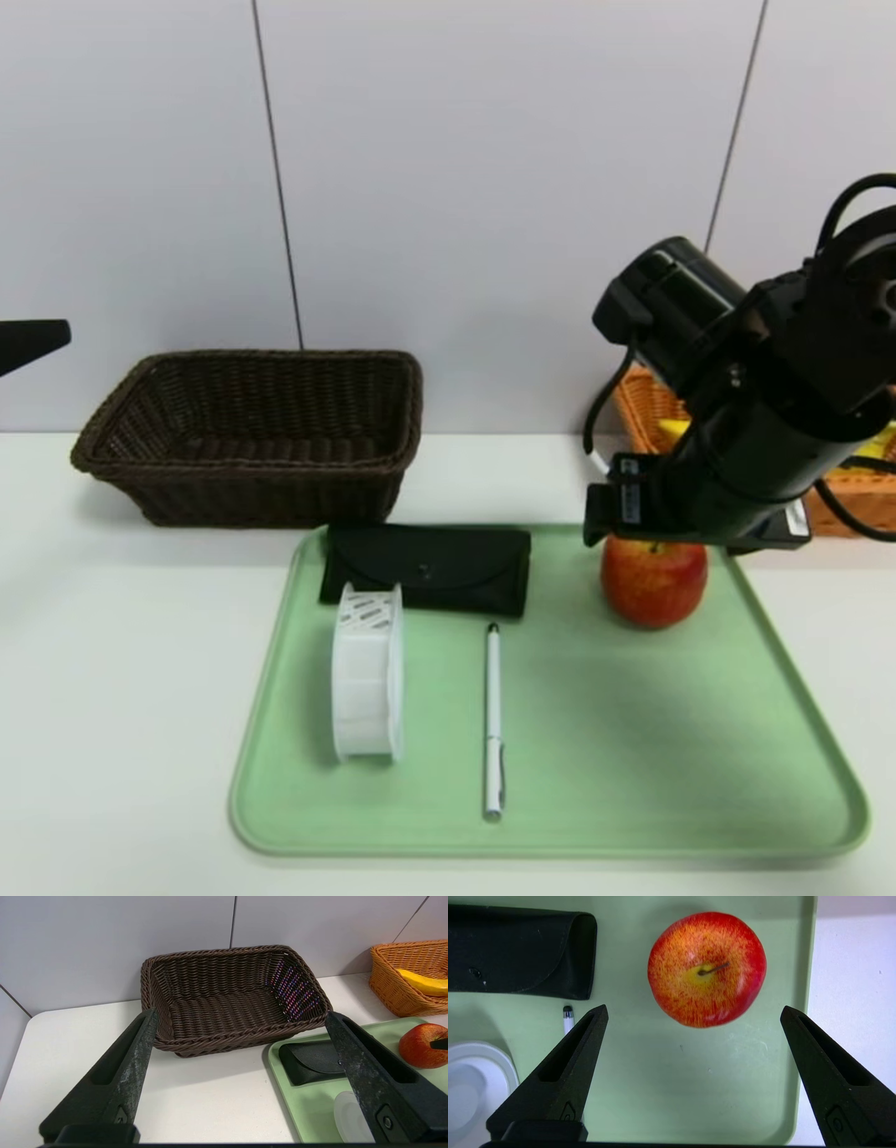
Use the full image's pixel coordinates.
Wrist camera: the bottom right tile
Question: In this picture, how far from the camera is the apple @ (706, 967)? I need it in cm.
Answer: 13.7 centimetres

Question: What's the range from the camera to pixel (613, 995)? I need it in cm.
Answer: 20.8 centimetres

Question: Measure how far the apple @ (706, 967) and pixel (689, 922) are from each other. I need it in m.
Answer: 0.028 metres

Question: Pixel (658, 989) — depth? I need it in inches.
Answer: 5.6 inches

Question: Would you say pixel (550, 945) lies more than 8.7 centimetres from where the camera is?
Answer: yes

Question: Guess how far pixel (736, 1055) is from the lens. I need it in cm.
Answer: 21.5 centimetres

